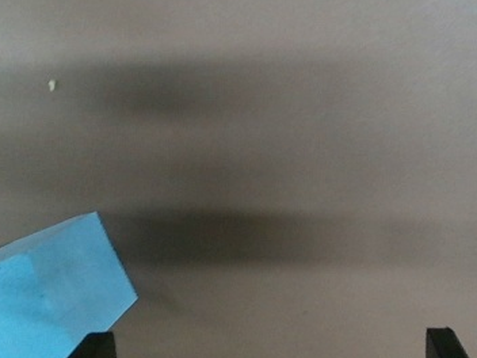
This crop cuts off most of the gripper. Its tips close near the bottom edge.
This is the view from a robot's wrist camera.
The side offset from the fingertips to the square-on blue block seen at (25, 303) works out to 0.110 m left.
The distance between the lens and the square-on blue block seen at (25, 303) is 0.224 m.
